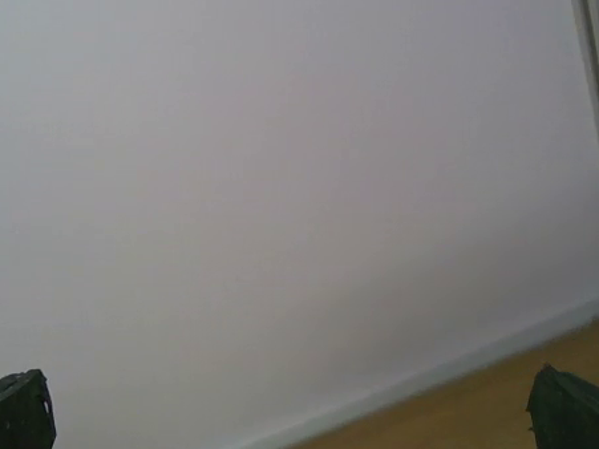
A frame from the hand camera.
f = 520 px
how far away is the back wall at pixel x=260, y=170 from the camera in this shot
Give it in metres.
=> 0.40 metres
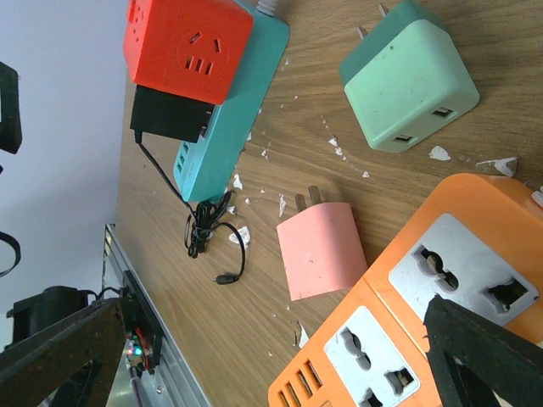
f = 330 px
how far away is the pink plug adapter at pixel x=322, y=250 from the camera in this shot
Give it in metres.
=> 0.16 metres
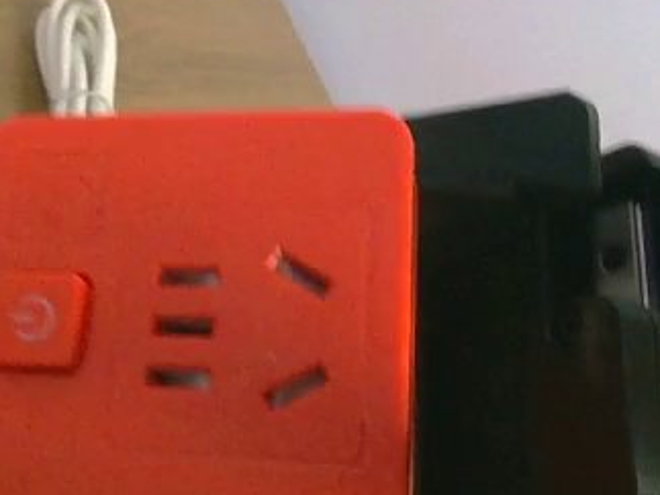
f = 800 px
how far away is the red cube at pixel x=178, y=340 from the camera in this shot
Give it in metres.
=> 0.09 metres
